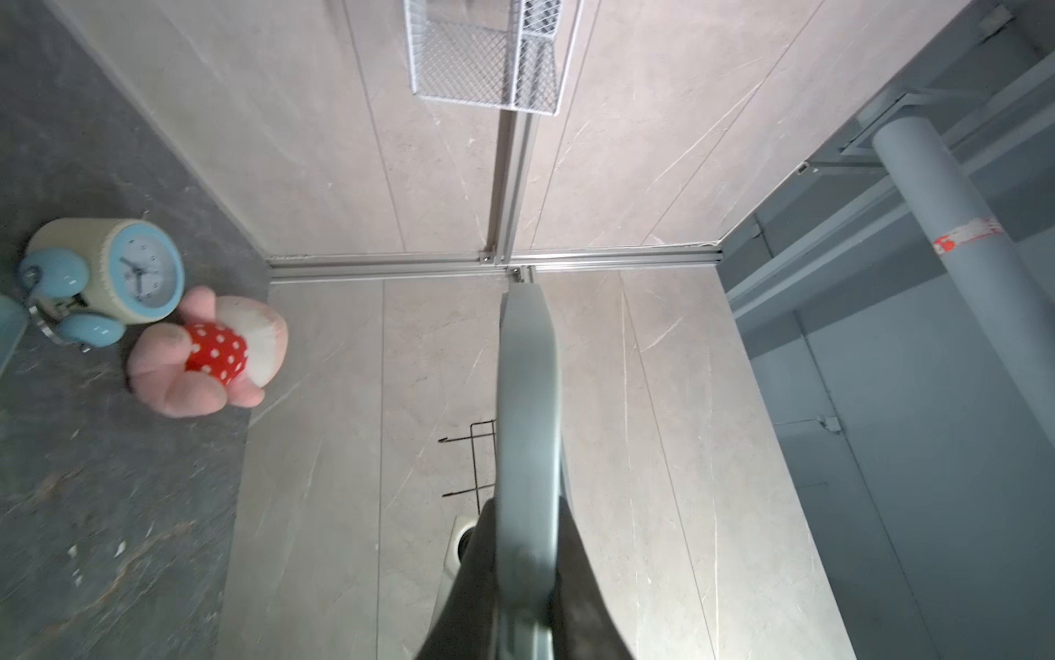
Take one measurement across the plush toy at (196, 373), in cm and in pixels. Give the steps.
True size ~ 14.7 cm
Opposite edges: (174, 417), (238, 297)
Size in the image = sqrt((238 - 174)**2 + (417 - 297)**2) = 136 px
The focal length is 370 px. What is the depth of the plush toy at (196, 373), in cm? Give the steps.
Distance from the camera = focal length * true size / size in the image = 370 * 14.7 / 136 = 40.0 cm
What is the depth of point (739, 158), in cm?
61.6
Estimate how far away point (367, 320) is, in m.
0.701
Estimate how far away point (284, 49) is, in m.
0.380
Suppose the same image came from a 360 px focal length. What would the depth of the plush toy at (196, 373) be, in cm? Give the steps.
Distance from the camera = focal length * true size / size in the image = 360 * 14.7 / 136 = 38.9 cm
